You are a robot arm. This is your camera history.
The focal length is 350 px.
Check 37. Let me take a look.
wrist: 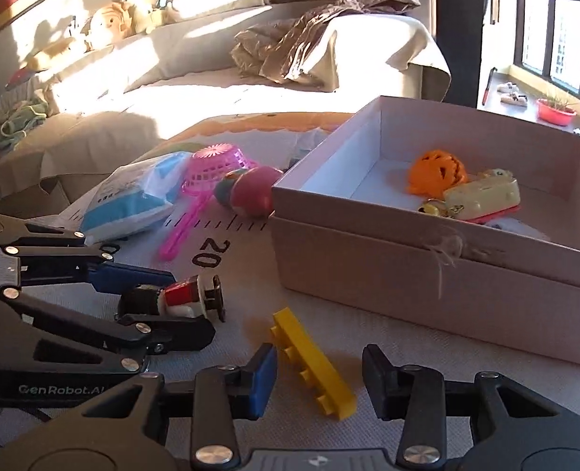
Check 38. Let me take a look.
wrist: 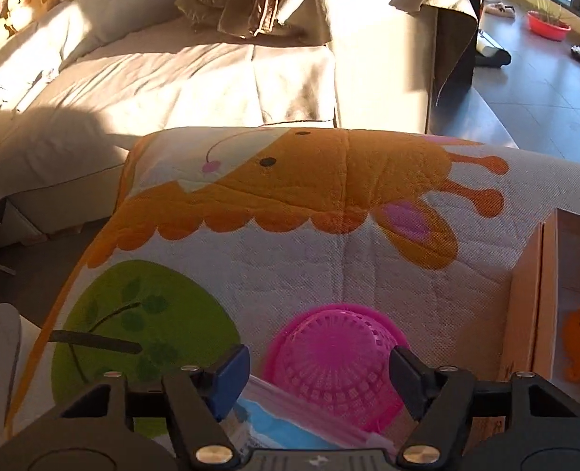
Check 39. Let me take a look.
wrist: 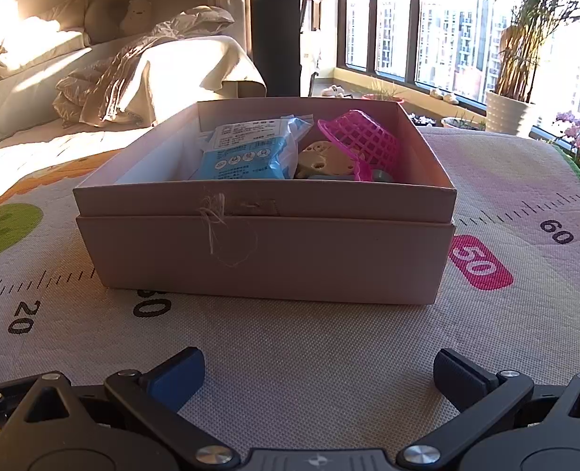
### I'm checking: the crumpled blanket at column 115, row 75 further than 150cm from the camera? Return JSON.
{"value": false}

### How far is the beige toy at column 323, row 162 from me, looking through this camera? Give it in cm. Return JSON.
{"value_cm": 26.6}

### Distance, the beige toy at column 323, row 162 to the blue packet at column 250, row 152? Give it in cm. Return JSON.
{"value_cm": 6.0}

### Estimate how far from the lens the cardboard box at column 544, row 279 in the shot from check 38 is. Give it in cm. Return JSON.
{"value_cm": 13.2}

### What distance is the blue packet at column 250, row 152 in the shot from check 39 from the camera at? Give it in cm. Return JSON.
{"value_cm": 23.7}

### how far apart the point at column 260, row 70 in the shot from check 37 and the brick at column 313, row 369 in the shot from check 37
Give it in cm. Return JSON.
{"value_cm": 101.2}

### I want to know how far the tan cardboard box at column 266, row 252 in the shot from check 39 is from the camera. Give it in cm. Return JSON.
{"value_cm": 16.6}

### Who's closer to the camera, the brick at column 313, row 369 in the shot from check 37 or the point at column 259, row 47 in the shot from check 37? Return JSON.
{"value": "brick at column 313, row 369 in the shot from check 37"}

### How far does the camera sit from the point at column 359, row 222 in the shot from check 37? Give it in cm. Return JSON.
{"value_cm": 15.9}

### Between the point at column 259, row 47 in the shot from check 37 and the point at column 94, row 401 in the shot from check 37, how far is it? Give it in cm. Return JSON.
{"value_cm": 123.2}

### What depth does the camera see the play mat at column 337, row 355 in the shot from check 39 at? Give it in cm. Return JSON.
{"value_cm": 15.3}

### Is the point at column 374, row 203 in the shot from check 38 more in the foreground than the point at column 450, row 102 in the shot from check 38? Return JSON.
{"value": true}

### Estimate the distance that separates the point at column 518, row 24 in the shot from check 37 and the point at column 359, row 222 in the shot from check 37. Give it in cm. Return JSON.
{"value_cm": 431.3}

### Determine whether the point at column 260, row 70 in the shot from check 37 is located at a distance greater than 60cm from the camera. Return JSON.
{"value": true}

